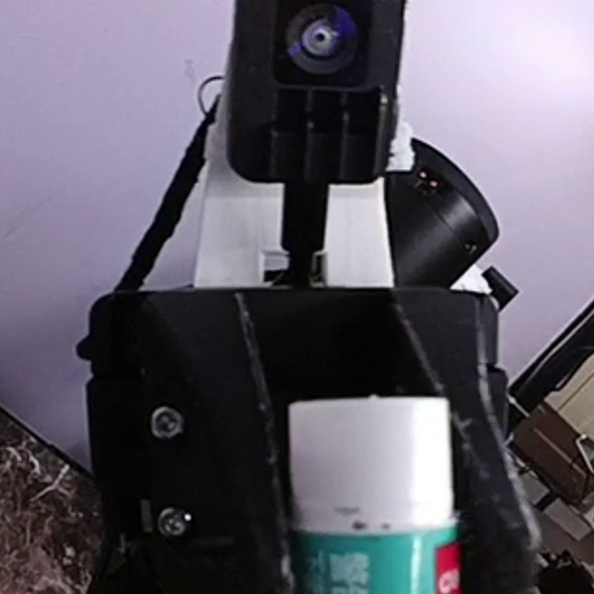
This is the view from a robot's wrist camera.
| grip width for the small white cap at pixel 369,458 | 0.020 metres |
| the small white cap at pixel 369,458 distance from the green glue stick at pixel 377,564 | 0.013 metres |
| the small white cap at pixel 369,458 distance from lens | 0.078 metres |
